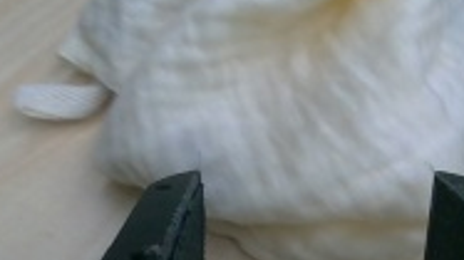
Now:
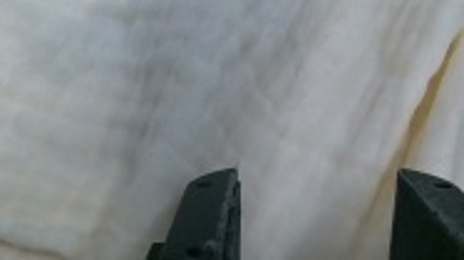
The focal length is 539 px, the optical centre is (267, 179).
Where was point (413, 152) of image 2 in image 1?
out of view
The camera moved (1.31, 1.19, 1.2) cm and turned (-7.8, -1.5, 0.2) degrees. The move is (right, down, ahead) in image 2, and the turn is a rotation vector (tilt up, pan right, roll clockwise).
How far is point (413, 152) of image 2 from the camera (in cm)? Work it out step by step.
Match in image 1: out of view, so can't triangulate
Depth by eye ≈ 11.8 cm
